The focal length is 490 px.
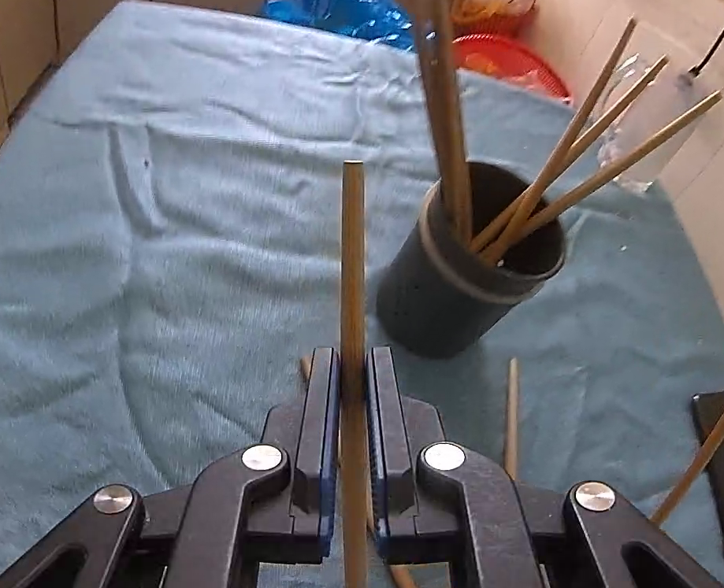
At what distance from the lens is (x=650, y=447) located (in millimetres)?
314

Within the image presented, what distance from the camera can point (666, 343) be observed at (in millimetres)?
380

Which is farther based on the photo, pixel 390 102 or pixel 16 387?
pixel 390 102

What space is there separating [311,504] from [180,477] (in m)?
0.178

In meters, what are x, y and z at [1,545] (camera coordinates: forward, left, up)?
(0.165, 0.173, -0.131)

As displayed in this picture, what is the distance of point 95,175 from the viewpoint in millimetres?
299

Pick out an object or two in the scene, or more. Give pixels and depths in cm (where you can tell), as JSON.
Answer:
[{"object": "wooden chopstick", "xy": [351, 262]}, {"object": "blue towel", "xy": [42, 342], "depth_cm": 22.9}, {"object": "dark round holder", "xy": [460, 294], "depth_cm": 24.6}]

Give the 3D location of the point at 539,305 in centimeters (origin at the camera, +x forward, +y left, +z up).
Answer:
(35.8, -13.7, -1.1)

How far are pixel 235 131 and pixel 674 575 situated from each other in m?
0.387

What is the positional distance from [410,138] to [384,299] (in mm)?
189

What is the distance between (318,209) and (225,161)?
80 mm

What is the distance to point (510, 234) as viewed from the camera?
0.264 metres

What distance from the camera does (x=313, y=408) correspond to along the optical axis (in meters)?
0.098

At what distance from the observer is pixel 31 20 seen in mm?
1033

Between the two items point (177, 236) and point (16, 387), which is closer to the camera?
point (16, 387)

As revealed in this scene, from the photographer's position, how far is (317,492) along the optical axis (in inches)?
3.00

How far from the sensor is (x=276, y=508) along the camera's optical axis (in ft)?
0.243

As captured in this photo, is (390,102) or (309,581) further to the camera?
(390,102)
